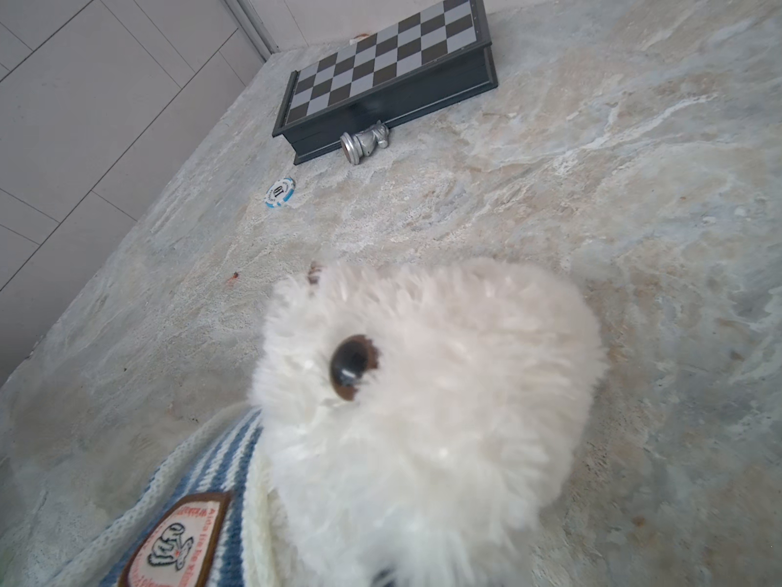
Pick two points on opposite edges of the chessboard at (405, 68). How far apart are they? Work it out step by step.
Real span ≈ 24.6 cm
Endpoints: (277, 118), (489, 36)
Apparent span = √((489 − 277)² + (118 − 36)²) = 227 px
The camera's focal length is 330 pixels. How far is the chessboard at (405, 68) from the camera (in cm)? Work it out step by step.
Depth = focal length × real span ÷ apparent span = 330 × 24.6 ÷ 227 = 35.8 cm
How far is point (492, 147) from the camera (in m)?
0.298
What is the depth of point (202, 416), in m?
0.281
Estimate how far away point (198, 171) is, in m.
0.492
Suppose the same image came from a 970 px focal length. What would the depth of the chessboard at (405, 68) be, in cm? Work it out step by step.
Depth = focal length × real span ÷ apparent span = 970 × 24.6 ÷ 227 = 105.1 cm
